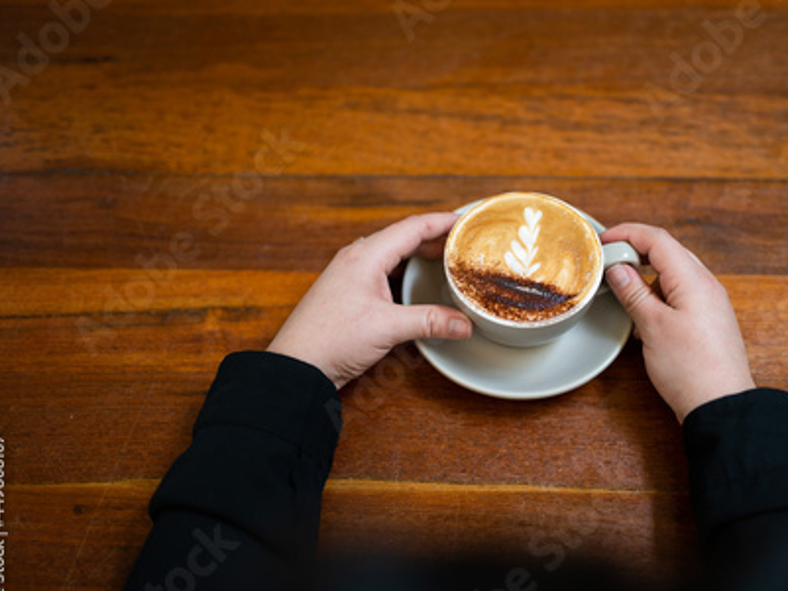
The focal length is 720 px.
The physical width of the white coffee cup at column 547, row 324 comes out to 4 inches.
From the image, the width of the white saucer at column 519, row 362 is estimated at 6 inches.
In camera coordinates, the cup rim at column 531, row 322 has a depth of 18 inches.
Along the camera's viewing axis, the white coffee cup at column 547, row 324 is 18 inches out.
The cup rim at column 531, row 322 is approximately 4 inches in width.
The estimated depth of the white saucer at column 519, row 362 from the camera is 19 inches.
